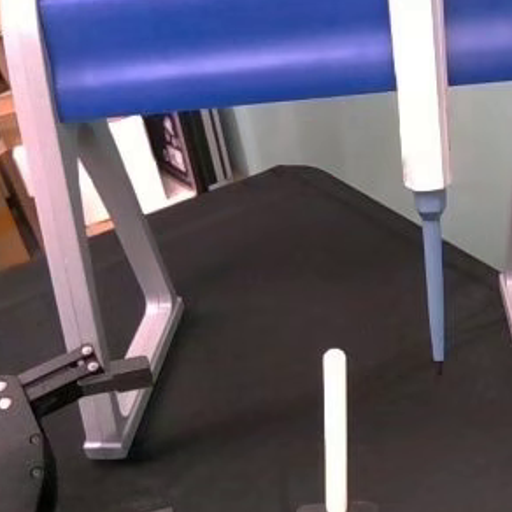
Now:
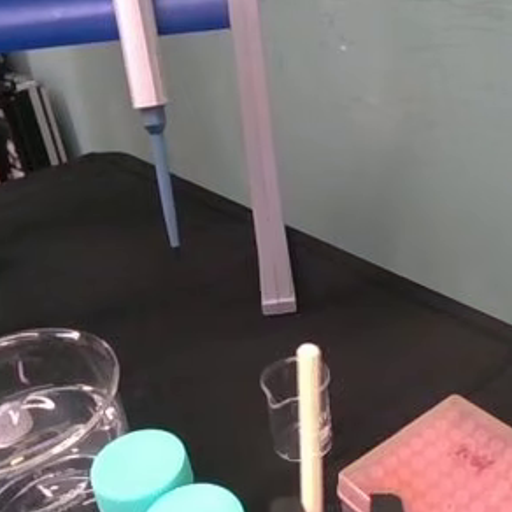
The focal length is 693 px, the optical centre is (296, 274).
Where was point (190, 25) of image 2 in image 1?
[490, 74]
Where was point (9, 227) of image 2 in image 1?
[197, 266]
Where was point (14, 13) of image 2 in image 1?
[256, 55]
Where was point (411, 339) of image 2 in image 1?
out of view
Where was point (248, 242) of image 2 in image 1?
[493, 318]
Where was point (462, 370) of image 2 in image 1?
out of view
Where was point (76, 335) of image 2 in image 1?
out of view
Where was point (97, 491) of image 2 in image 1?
out of view
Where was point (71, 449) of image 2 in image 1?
out of view
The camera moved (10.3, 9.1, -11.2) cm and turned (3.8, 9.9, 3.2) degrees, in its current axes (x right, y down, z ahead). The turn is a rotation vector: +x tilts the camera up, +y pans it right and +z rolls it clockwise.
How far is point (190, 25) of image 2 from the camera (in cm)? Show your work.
Same point in image 1: (490, 74)
Lens distortion: small
Without the rotation = (490, 74) rotated by (-3.8, -9.9, -3.2) degrees = (354, 122)
Shift in x = 354 - 190 = 164 px
Pixels from centre = 354 - 296 = 58 px
Depth = (focal length * move right - pixels from centre * move ahead) / shift = (693 * 10.3 - 58 * (-11.2)) / 164 = (7137.9 - (-649.6)) / 164 = 7787.5 / 164 = 47.5 cm
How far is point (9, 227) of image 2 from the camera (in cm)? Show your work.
Same point in image 1: (197, 266)
Lens distortion: small
Without the rotation = (197, 266) rotated by (-3.8, -9.9, -3.2) degrees = (71, 322)
Shift in y = 322 - 227 = 95 px
Pixels from centre = 322 - 274 = 48 px
Depth = (focal length * move down - pixels from centre * move ahead) / shift = (693 * 9.1 - 48 * (-11.2)) / 95 = (6306.3 - (-537.6)) / 95 = 6843.9 / 95 = 72.0 cm
